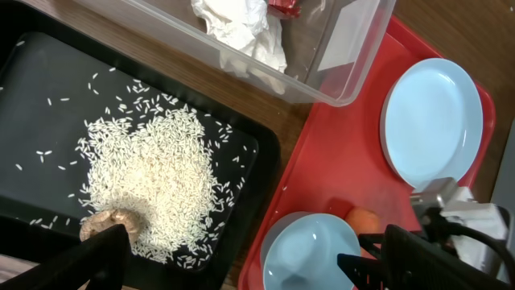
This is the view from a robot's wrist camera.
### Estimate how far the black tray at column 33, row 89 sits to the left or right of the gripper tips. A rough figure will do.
Close to 0.20 metres to the left.

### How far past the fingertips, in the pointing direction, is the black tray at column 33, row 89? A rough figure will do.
About 0.16 metres.

